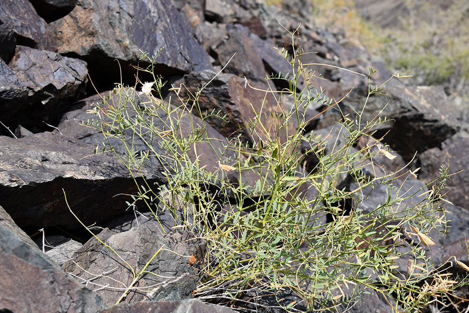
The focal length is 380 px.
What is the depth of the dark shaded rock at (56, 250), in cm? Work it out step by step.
Edges: (38, 238), (63, 263)
True size ≈ 18.8 cm
Apparent size = √((63 − 38)² + (263 − 238)²) = 35 px
Distance = focal length × true size / apparent size = 380 × 18.8 / 35 = 204.1 cm
